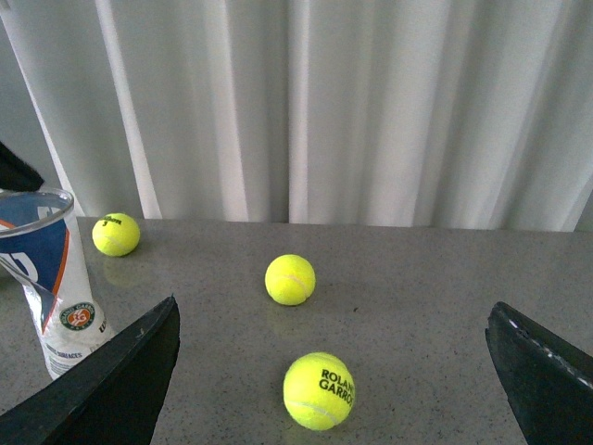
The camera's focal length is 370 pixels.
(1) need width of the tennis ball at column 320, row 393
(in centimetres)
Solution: 7 cm
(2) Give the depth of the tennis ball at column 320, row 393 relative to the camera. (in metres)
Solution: 0.33 m from the camera.
